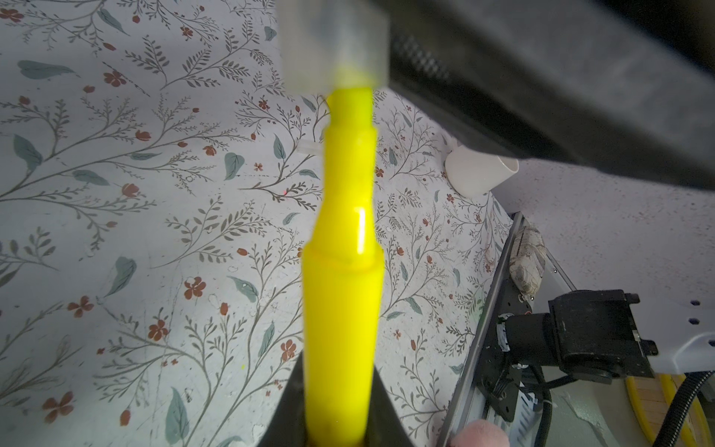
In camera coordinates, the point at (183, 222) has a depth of 21.7 centimetres.
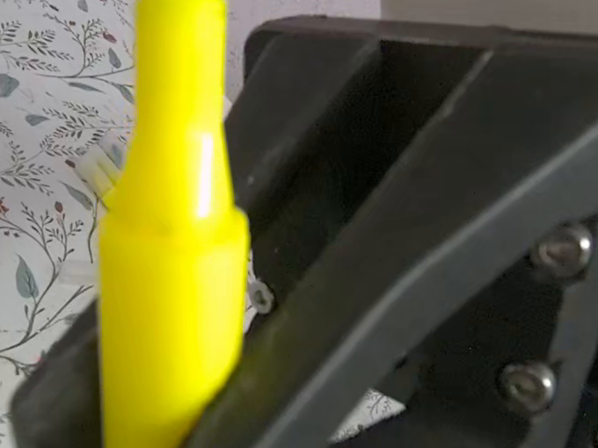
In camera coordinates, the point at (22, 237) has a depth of 38.0 centimetres.
